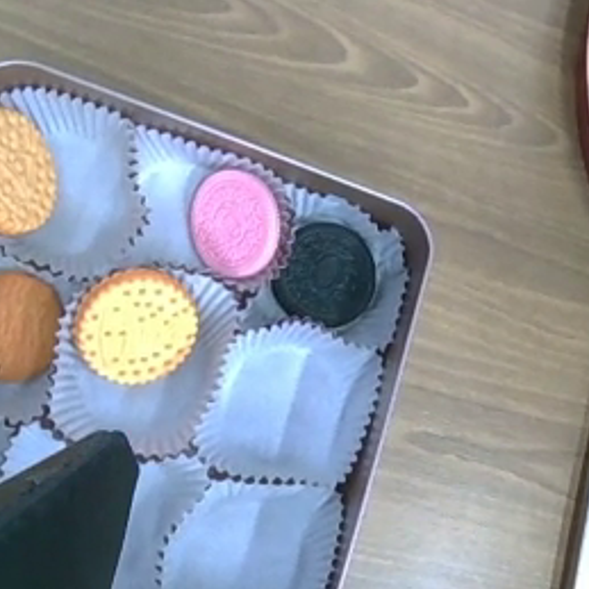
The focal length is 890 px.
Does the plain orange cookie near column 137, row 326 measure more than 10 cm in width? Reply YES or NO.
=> NO.
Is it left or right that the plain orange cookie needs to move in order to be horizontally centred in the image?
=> Right.
